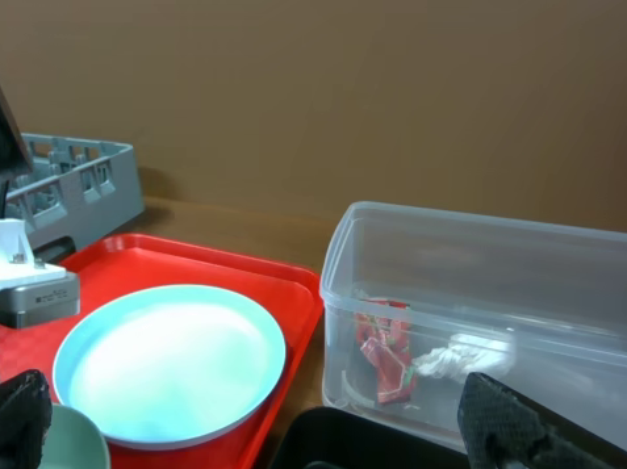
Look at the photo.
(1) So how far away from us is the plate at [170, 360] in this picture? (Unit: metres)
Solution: 0.361 m
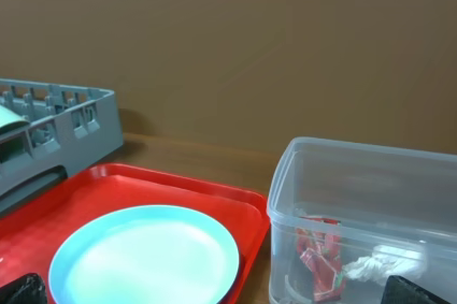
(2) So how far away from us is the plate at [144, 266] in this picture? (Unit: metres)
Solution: 0.361 m
